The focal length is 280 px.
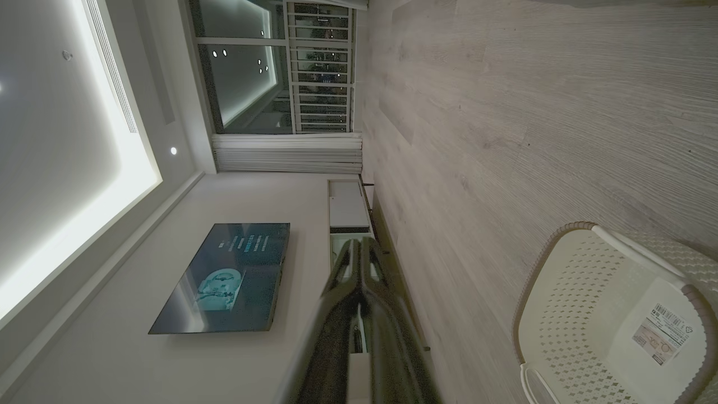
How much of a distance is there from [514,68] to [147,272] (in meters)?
2.769

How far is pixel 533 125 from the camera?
0.671 meters

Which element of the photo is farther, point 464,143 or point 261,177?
point 261,177

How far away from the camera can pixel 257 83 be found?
431.6 cm

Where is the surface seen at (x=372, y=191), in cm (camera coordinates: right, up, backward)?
(16.7, 12.6, -327.2)

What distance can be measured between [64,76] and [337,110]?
305.0 centimetres

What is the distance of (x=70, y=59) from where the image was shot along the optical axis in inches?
97.87

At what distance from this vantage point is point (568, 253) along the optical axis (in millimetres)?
430

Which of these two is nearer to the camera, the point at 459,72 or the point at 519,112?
the point at 519,112

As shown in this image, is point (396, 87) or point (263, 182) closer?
point (396, 87)

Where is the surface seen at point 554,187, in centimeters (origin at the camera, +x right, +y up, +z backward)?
(43.3, 3.3, -61.2)

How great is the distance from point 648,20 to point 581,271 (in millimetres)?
403

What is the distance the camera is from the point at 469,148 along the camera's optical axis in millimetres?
992

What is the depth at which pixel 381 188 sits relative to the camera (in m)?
2.702

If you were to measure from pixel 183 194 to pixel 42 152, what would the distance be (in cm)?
138.8

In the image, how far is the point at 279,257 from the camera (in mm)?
2275

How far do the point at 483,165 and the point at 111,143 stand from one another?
144.43 inches

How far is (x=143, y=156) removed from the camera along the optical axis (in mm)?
3181

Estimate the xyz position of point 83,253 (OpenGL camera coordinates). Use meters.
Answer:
(-2.215, -0.411, -2.176)

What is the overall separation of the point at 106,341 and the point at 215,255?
2.784ft

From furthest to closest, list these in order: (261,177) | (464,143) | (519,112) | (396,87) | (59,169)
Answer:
(261,177) > (59,169) > (396,87) > (464,143) > (519,112)

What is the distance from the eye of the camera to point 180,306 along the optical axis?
1832mm

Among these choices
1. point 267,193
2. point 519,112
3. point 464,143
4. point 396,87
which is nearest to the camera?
point 519,112
